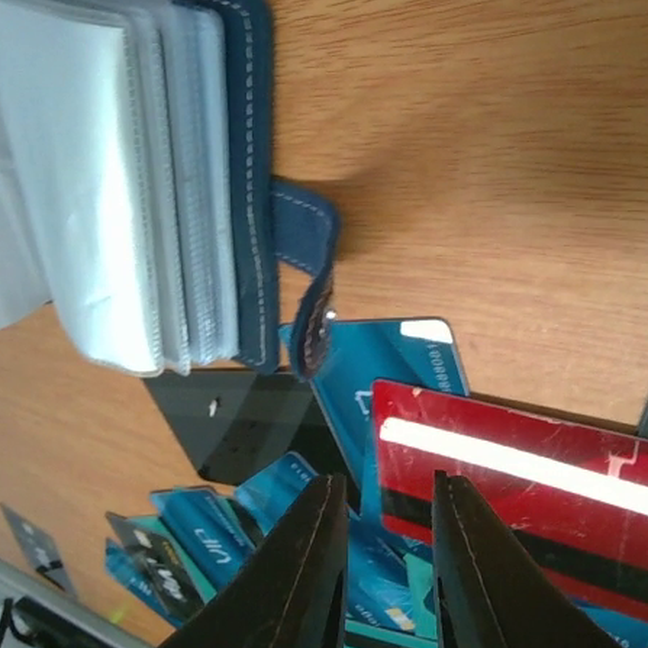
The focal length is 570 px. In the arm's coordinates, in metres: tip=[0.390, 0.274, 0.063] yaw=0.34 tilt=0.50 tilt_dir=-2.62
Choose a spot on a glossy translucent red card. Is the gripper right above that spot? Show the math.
Glossy translucent red card: at (613, 511)
Going straight down, the gripper lands at: (490, 352)
Offset right in the image ≈ 0.035 m
Offset up in the image ≈ -0.031 m
Image right, in the arm's axes = (cos(yaw), sin(yaw)) = (cos(0.34), sin(0.34)) = (0.943, 0.333)
Image up, in the arm's axes = (-sin(yaw), cos(yaw)) = (-0.333, 0.943)
Move = offset right × image right + offset up × image up = 0.035 × (0.943, 0.333) + (-0.031) × (-0.333, 0.943) = (0.043, -0.018) m
Goal = tip + move = (0.390, 0.274) + (0.043, -0.018) = (0.433, 0.256) m
Length of the move = √(0.043² + (-0.018)²) = 0.047 m
Lined up (within 0.02 m)? 0.047 ≥ 0.02, so no
